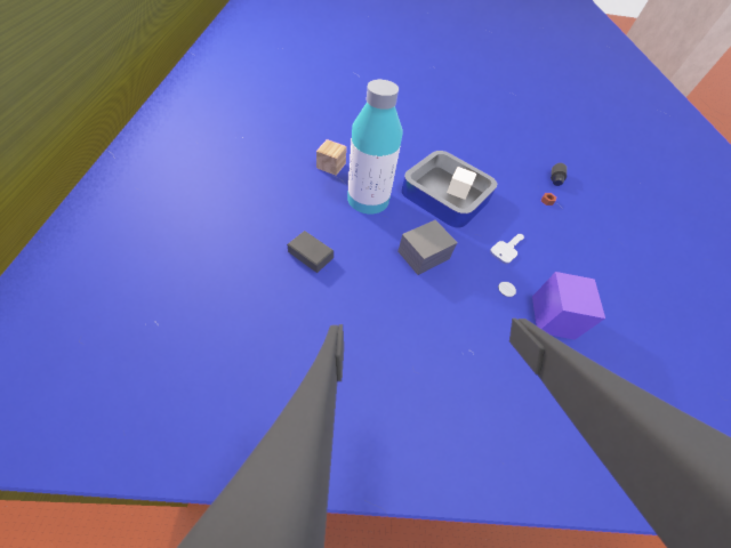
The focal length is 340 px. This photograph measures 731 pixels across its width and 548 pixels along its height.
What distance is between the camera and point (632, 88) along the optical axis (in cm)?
70.2

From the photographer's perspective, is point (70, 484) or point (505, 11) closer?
point (70, 484)

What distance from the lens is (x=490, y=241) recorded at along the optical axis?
1.359 feet

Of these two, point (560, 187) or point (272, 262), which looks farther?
point (560, 187)

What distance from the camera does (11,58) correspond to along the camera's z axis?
0.372 m

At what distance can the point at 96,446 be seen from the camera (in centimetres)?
25.4

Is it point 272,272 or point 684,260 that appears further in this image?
point 684,260

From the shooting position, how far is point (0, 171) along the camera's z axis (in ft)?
1.221

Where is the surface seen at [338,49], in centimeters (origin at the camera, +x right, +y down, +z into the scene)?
(-5.4, -45.0, 67.9)

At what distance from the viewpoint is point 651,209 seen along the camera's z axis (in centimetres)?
47.9

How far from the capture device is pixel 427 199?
421 mm

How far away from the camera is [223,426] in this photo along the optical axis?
0.270 m

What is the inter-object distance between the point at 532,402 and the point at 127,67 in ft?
2.433

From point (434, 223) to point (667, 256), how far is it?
30.9 cm

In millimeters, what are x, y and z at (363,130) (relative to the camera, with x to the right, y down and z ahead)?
(-2, -144, 340)

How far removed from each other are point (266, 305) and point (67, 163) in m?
0.372

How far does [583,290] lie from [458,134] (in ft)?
1.085

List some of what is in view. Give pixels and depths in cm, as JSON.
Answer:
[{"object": "bottle", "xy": [375, 148], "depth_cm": 34.7}, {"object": "key", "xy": [506, 250], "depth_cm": 40.3}, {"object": "block", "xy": [426, 247], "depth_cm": 35.9}, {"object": "coin", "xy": [506, 289], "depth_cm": 37.2}, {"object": "cube", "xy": [462, 183], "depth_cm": 43.2}, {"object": "tray", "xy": [439, 180], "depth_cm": 46.7}]
